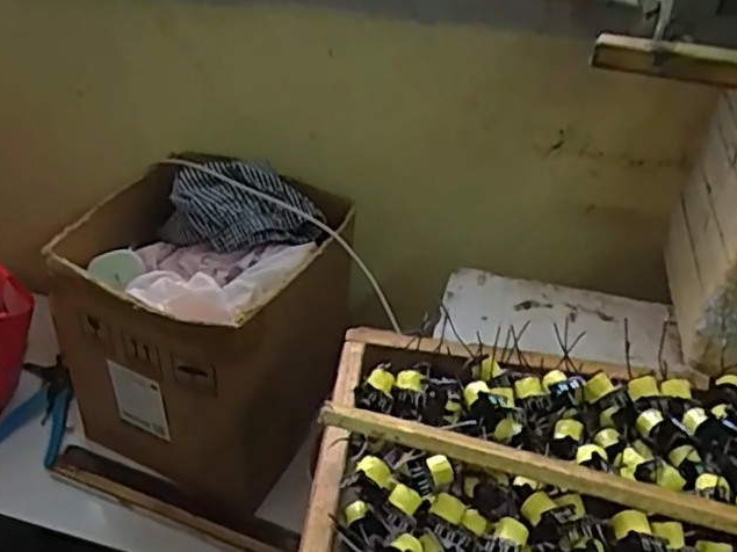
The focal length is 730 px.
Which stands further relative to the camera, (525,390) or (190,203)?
(190,203)

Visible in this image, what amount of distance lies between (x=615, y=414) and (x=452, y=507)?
0.435 feet

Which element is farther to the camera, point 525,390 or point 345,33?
point 345,33

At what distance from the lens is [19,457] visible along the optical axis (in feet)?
2.507

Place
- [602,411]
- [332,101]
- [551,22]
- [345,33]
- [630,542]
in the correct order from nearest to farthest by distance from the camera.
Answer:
[630,542]
[602,411]
[551,22]
[345,33]
[332,101]

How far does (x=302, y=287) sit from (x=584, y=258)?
0.296m

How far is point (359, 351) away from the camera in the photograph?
52.1 centimetres

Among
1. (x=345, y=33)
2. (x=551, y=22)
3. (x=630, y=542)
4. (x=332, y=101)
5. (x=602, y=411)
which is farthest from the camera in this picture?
(x=332, y=101)

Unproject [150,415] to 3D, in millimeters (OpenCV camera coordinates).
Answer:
(-204, 130, 675)

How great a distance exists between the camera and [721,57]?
18.35 inches

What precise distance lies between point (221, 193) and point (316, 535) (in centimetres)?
41.0

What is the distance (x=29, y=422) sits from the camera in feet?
2.625

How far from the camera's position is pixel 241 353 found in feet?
1.924

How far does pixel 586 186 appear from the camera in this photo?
70.2 centimetres

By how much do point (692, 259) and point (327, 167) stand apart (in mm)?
563

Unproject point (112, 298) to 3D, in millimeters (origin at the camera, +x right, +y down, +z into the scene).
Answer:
(-215, 19, 606)

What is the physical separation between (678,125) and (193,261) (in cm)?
45.5

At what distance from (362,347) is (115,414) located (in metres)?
0.333

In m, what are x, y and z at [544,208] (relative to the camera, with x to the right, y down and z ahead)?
(0.172, -0.067, 0.726)

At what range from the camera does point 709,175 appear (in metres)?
0.592

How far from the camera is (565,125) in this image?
2.191ft

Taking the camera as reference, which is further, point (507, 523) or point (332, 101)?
point (332, 101)

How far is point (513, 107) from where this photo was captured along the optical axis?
2.168 ft
